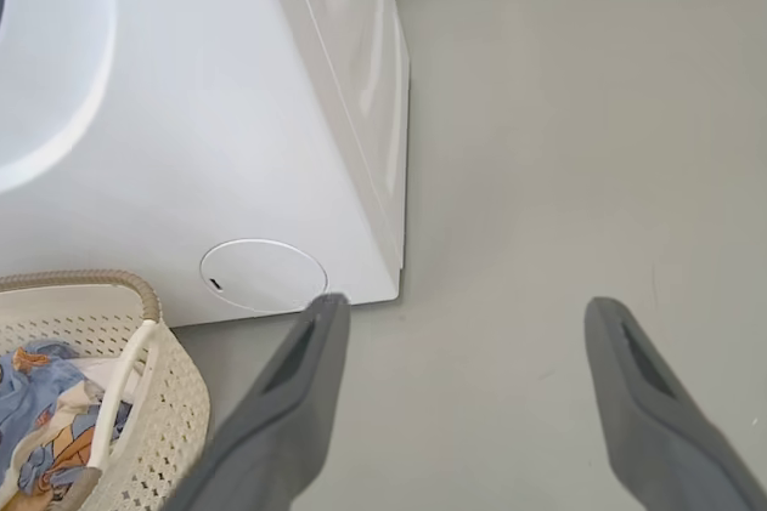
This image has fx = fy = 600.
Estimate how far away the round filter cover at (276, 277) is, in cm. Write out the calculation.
True span ~ 10.6 cm
Edges: (201, 277), (326, 277)
Span in the image = 326 - 201 = 125 px
Depth = focal length * true span / span in the image = 600 * 10.6 / 125 = 50.9 cm
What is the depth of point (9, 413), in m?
0.502
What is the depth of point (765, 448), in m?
0.414
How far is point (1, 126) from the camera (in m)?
0.407
